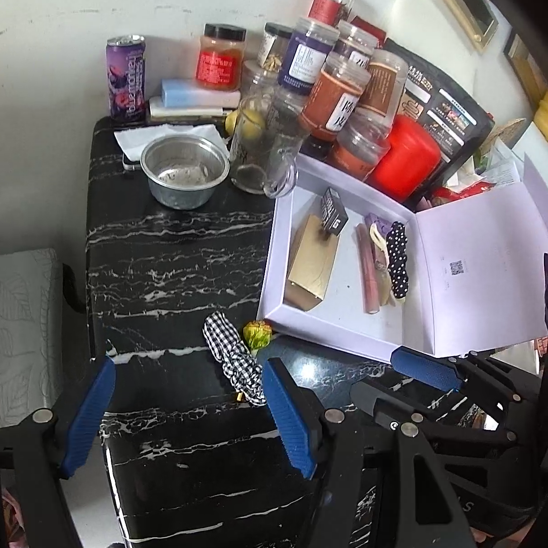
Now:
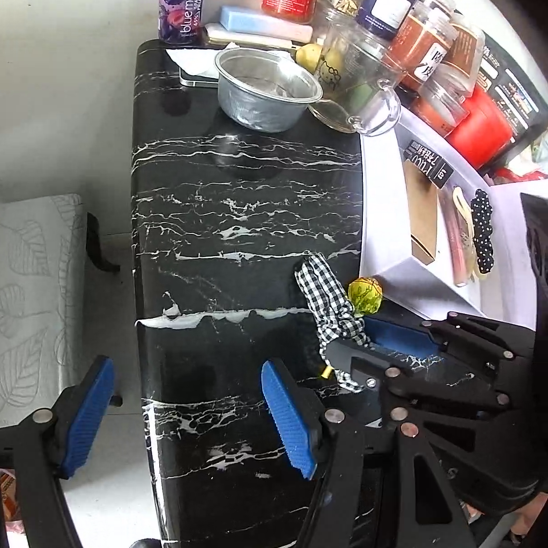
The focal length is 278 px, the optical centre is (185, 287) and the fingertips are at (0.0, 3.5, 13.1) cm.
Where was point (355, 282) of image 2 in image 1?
[246, 327]
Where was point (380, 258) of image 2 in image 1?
[269, 305]
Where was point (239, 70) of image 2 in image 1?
[166, 154]
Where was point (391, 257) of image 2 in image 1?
[273, 305]
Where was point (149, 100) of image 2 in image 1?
[98, 186]
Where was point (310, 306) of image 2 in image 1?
[210, 346]
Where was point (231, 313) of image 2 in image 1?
[151, 353]
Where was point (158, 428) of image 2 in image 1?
[106, 429]
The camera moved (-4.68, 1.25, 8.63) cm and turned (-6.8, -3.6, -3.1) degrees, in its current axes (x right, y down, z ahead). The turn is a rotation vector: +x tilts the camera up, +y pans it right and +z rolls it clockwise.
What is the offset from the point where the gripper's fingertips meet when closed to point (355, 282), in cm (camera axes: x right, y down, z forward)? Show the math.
Same point in image 1: (246, 327)
Lens distortion: too large to triangulate
Depth: about 17.0 cm
Right of the camera: about 12.0 cm
Down from the camera: about -0.3 cm
Offset = (right, down, depth) - fingertips = (12.0, -0.3, 17.0) - (0.0, 3.5, 13.1) = (12.0, -3.8, 3.9) cm
Is that point where the fingertips would close? no
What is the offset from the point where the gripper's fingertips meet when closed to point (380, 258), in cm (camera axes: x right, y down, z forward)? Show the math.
Same point in image 1: (269, 305)
Lens distortion: too large to triangulate
Depth: about 16.5 cm
Right of the camera: about 14.1 cm
Down from the camera: about -2.1 cm
Offset = (right, down, depth) - fingertips = (14.1, -2.1, 16.5) - (0.0, 3.5, 13.1) = (14.1, -5.6, 3.4) cm
Is that point where the fingertips would close? no
